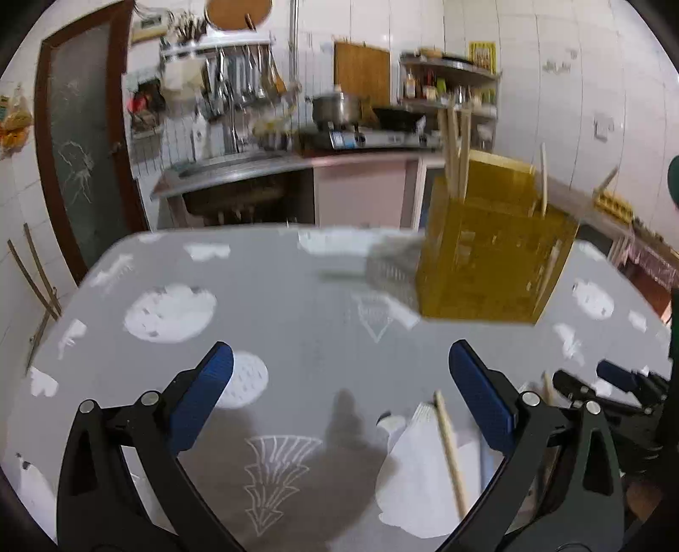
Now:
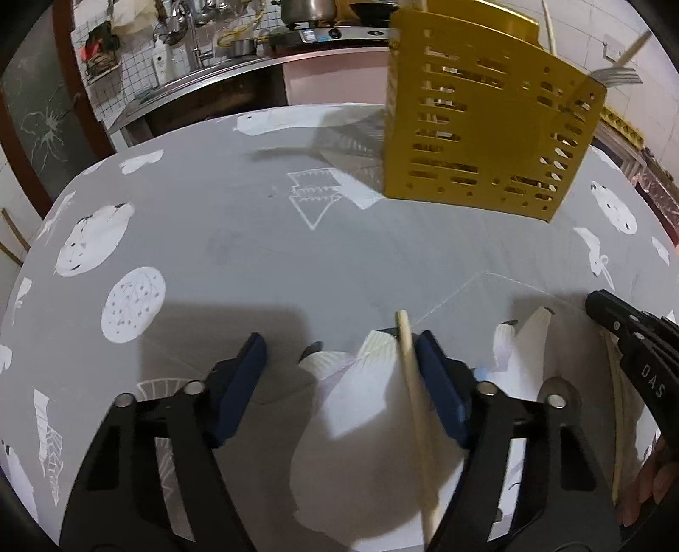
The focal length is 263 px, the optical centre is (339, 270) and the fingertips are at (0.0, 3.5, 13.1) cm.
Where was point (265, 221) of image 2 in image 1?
[343, 333]
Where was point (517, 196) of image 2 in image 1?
[510, 311]
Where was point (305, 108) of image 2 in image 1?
[354, 234]
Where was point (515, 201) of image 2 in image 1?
[509, 314]
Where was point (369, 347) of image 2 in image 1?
[418, 413]
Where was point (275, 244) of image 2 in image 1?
[353, 351]
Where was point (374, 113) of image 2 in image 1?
[408, 245]
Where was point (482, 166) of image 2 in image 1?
[487, 295]
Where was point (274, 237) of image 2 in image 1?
[351, 346]
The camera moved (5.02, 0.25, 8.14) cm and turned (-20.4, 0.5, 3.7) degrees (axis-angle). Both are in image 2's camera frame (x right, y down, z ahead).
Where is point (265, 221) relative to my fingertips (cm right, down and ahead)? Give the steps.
Same point in image 1: (343, 333)
Lens distortion: small
With the camera's turn undone = (343, 333) rotated by (20.4, -0.5, -3.7) degrees = (342, 238)
Disparity in x = 342 - 265 = 77 px
Pixels from centre = 342 - 339 = 3 px
Depth = (focal length * move right - pixels from centre * move ahead) / disparity = (263 * 5.02 - 3 * 8.14) / 77 = (1320.26 - 24.42) / 77 = 1295.84 / 77 = 16.8 cm
Right of the camera ~ -4.9 cm
Down from the camera ~ -3.3 cm
From the fingertips = (right, down, depth) - fingertips = (-4.9, -3.3, 16.8) - (0.0, 3.5, 13.1) = (-4.9, -6.8, 3.7) cm
Would closing now pinch that exact spot? no
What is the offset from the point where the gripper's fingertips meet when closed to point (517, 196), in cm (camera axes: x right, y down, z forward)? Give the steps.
Same point in image 1: (510, 311)
Lens distortion: too large to triangulate
Depth ~ 15.9 cm
Right of the camera ~ 13.4 cm
Down from the camera ~ -5.6 cm
From the fingertips = (right, down, depth) - fingertips = (13.4, -5.6, 15.9) - (0.0, 3.5, 13.1) = (13.4, -9.1, 2.8) cm
Would closing now pinch that exact spot? no
